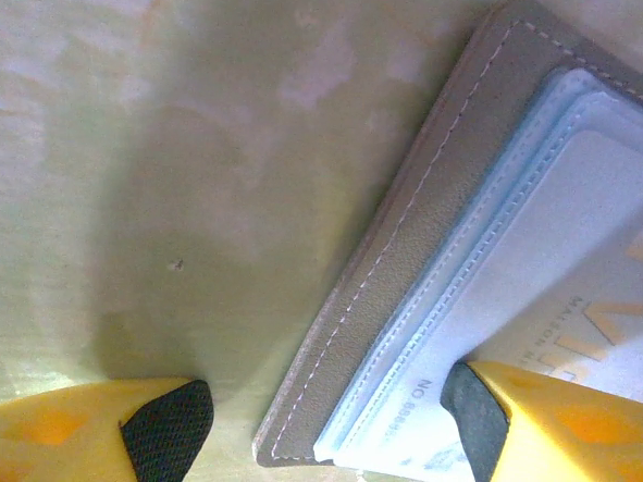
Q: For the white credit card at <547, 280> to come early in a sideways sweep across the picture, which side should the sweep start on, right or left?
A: right
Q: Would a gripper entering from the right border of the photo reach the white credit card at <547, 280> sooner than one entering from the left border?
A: yes
